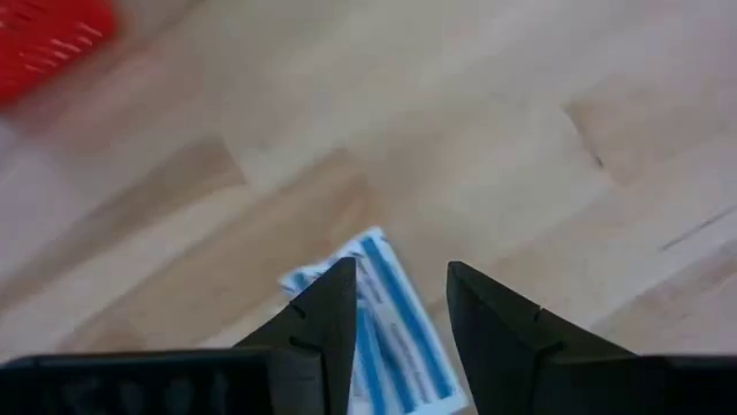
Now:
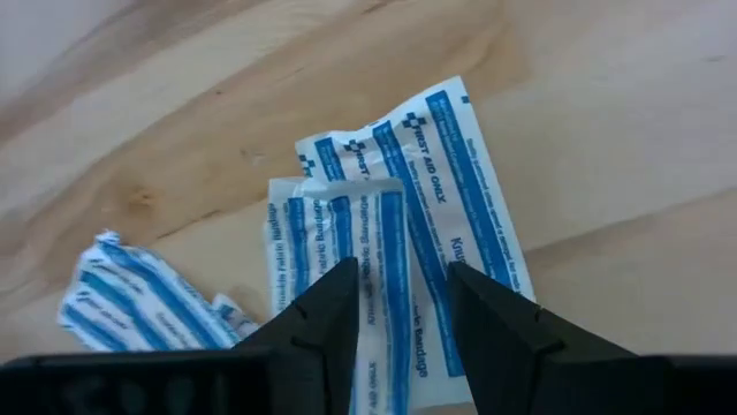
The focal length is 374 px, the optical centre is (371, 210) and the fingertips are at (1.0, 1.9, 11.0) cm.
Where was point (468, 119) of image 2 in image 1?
[386, 250]
